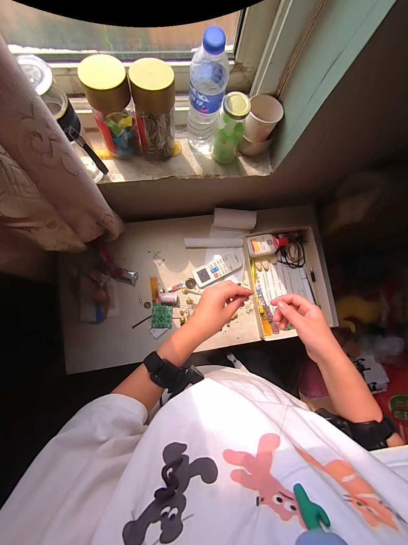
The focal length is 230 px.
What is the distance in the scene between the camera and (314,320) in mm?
370

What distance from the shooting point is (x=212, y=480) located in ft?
0.675

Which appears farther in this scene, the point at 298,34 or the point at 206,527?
the point at 298,34

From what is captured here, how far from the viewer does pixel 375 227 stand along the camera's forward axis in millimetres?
937

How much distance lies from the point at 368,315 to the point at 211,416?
0.924 meters

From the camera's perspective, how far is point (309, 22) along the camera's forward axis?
0.358m

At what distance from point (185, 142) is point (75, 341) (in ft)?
1.870

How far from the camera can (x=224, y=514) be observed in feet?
0.590

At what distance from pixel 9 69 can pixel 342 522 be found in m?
0.452

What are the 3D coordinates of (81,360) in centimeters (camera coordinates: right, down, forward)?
(-31.8, 22.9, 59.7)

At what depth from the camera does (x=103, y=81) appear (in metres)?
0.363

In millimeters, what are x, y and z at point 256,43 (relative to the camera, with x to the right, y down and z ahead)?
(99, -428, 431)

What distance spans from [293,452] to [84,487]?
200 mm

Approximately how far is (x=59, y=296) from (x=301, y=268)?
2.302 feet

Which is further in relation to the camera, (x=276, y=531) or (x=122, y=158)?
(x=122, y=158)

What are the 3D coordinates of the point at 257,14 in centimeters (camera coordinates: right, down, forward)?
(9.1, -43.5, 38.8)

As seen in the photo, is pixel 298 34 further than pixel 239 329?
No

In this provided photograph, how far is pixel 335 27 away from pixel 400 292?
3.186 ft

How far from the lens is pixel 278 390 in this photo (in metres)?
0.495

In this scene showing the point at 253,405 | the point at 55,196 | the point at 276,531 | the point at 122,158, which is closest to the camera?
the point at 276,531

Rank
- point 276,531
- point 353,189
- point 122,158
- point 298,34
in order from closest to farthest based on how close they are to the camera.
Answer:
point 276,531 < point 298,34 < point 122,158 < point 353,189

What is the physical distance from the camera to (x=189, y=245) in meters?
0.681

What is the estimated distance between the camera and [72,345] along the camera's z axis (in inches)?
23.89
